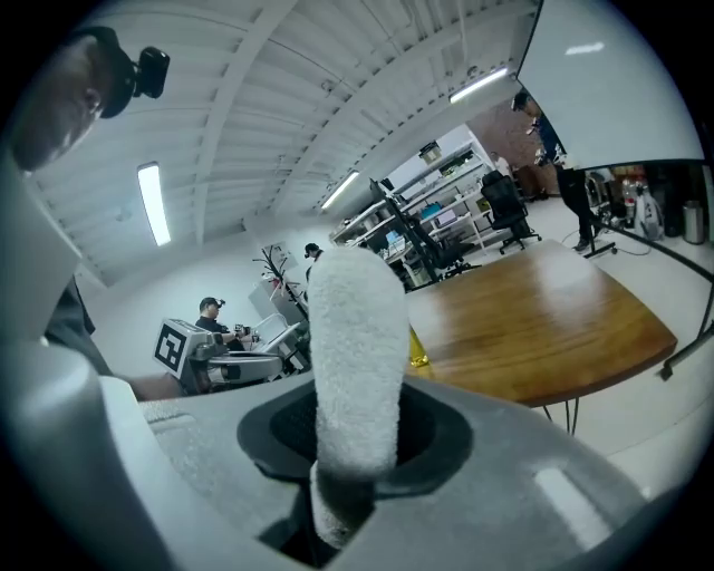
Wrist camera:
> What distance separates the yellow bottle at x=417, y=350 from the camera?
Looks like 37.0 centimetres.
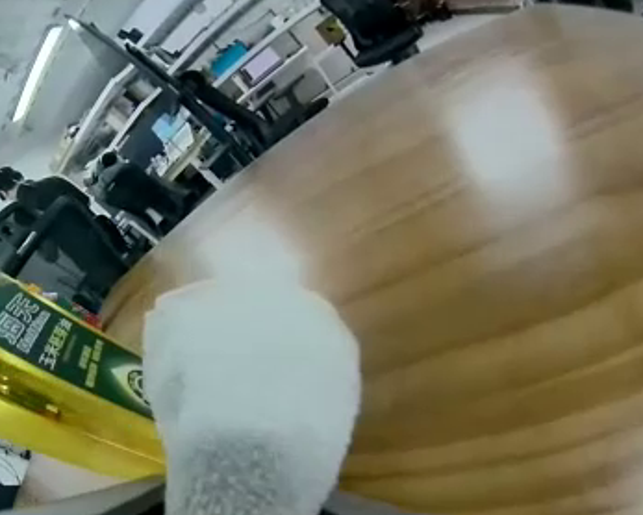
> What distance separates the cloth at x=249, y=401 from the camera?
Looks like 5.7 centimetres.
